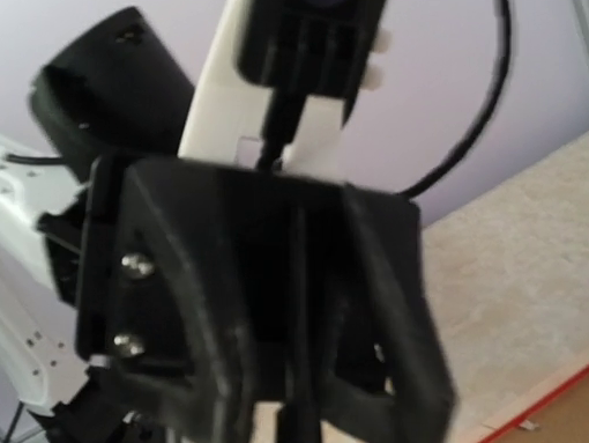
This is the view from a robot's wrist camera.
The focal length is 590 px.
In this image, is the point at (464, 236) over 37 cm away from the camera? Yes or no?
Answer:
yes
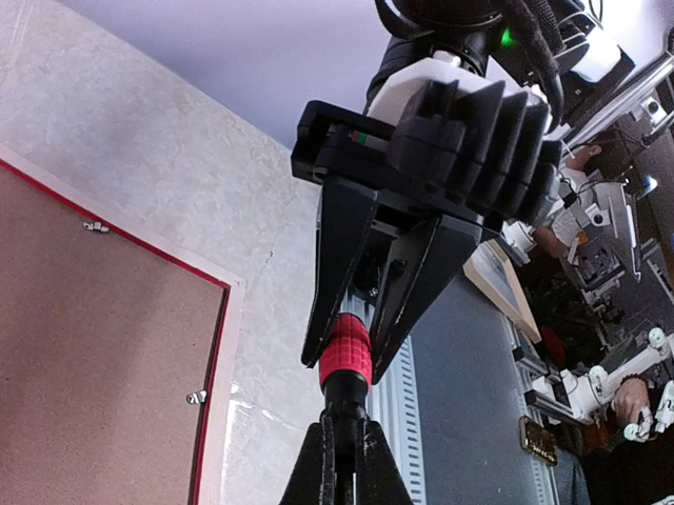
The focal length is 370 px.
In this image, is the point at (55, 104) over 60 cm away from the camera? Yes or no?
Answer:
no
